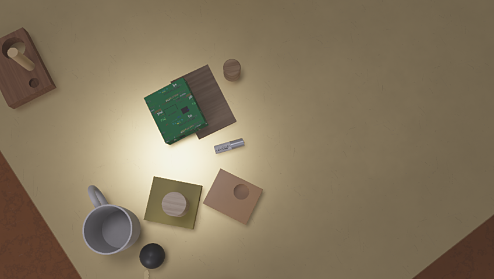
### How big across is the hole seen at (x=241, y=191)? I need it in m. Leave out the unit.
0.025

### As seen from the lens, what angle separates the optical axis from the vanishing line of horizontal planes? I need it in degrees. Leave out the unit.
79

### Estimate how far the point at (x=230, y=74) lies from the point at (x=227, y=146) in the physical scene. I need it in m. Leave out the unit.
0.119

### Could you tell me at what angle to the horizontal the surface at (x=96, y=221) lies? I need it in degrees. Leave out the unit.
87

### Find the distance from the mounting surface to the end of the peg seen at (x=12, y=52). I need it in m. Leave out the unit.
0.064

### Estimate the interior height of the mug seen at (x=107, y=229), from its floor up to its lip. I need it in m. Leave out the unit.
0.081

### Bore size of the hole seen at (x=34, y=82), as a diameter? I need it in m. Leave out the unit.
0.017

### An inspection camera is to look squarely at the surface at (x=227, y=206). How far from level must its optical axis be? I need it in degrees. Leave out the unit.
90

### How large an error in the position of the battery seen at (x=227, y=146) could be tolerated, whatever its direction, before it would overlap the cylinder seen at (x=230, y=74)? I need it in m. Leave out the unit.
0.101

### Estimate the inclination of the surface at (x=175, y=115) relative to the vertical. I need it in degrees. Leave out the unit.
81

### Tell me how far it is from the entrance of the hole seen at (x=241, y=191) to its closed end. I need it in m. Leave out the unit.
0.010

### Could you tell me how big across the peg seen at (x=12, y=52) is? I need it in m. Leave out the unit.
0.016

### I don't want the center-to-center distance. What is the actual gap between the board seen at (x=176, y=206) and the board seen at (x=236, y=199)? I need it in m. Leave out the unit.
0.007

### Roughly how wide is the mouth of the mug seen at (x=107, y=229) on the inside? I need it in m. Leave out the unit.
0.067

